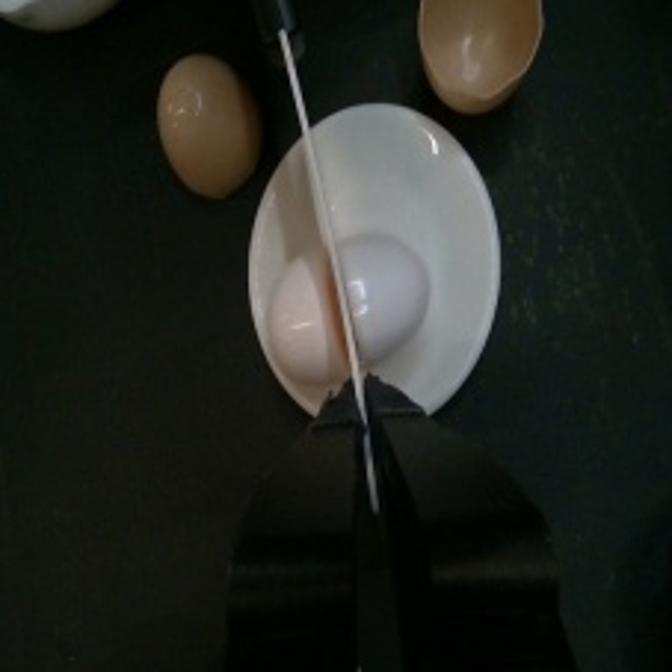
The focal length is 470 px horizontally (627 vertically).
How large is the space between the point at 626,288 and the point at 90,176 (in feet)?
0.79

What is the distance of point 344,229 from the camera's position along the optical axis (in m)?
0.19

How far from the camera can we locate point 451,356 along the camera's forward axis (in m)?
0.18

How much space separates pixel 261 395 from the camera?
199 millimetres

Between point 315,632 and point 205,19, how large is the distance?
22.4 cm

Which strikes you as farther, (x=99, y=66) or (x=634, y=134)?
(x=99, y=66)

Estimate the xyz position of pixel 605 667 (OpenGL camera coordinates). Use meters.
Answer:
(0.098, -0.090, -0.163)

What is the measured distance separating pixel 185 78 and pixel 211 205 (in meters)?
0.04

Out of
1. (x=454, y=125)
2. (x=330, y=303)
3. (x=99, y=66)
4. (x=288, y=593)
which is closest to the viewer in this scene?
(x=288, y=593)

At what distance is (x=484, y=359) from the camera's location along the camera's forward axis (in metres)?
0.18

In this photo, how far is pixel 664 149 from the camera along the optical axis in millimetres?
181

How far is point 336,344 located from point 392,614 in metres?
0.08

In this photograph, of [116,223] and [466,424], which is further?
[116,223]

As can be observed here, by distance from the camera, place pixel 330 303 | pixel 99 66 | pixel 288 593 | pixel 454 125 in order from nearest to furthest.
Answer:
pixel 288 593 → pixel 330 303 → pixel 454 125 → pixel 99 66

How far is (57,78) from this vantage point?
0.785ft

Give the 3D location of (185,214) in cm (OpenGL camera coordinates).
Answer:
(-6.9, 4.2, -21.6)

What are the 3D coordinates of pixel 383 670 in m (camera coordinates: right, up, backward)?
(0.018, -0.097, -0.176)

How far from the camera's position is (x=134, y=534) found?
0.20m

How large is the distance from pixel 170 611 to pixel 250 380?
8.1cm

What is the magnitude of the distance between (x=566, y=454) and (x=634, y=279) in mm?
57

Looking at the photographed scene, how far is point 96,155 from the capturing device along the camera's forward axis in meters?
0.23

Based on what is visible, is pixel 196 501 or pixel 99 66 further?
pixel 99 66

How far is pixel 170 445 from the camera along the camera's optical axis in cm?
20.4
